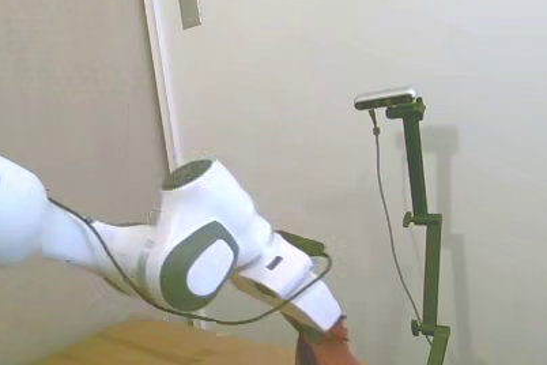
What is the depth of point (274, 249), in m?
0.68
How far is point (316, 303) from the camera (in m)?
0.66
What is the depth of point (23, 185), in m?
0.48
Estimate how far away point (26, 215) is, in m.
0.48
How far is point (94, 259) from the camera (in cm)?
66.1
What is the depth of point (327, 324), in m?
0.68
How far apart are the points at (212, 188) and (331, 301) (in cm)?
20.5
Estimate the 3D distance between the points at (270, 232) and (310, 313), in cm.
11.3
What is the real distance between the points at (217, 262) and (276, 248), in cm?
10.3
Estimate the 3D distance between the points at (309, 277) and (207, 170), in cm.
18.1
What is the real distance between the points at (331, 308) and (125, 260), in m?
0.26
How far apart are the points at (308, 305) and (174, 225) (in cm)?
19.0
